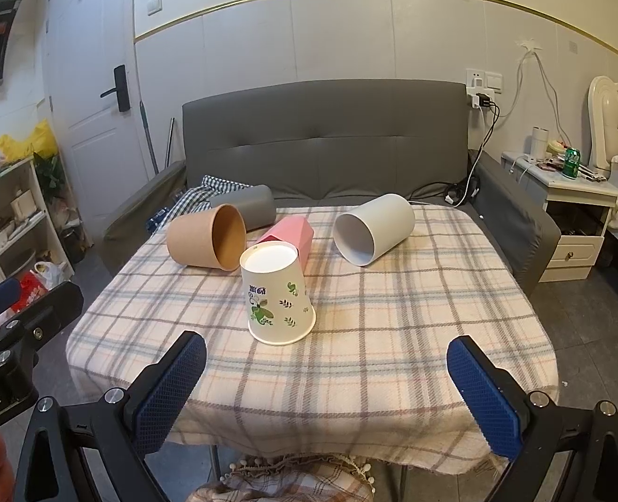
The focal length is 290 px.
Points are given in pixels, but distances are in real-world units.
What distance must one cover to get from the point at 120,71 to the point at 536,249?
183.2 centimetres

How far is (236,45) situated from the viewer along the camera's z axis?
0.946 m

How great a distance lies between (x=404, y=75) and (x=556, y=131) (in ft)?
2.542

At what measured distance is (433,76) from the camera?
0.910 meters

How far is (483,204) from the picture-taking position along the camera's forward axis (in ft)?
2.773

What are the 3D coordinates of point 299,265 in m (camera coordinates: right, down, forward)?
(-0.009, 0.013, 0.255)

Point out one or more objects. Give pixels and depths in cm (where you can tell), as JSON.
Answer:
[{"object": "grey sofa", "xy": [328, 143], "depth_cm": 100.5}, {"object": "small table", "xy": [422, 359], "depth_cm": 23.2}, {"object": "dark grey cup", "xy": [248, 208]}, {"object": "white-grey cup", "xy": [375, 227], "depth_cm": 33.0}, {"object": "brown paper cup", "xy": [201, 244], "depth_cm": 34.2}, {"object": "pink cup", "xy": [293, 234]}]

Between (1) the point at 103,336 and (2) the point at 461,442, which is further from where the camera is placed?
(1) the point at 103,336

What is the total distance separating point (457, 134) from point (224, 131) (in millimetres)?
892

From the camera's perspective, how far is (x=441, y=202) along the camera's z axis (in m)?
0.947

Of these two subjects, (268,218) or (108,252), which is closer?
(268,218)

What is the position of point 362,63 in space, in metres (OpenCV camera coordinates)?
(0.193, -0.722, 0.935)

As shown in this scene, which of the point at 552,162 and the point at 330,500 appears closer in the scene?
the point at 330,500

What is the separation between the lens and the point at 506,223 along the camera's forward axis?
0.693 meters

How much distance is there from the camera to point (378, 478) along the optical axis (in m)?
0.486

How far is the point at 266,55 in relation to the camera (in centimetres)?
96.1

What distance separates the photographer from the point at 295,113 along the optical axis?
98.5 centimetres

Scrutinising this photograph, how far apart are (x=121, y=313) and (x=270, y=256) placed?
0.240m
